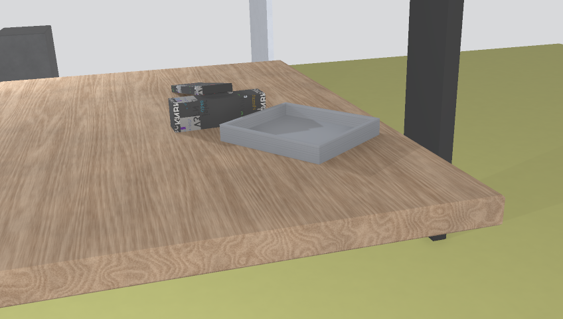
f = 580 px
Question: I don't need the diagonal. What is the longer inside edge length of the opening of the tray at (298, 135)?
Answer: approx. 0.134 metres

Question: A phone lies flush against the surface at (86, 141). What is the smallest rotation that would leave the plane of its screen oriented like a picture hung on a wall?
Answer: approx. 90°

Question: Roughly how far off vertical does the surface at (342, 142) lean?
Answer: approx. 0°

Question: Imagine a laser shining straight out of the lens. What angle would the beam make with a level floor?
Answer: approx. 20°

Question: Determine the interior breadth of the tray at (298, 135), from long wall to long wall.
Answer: approx. 0.116 metres

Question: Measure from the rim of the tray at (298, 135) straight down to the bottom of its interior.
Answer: approx. 0.016 metres

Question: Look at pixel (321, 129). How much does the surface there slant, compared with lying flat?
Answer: approx. 0°

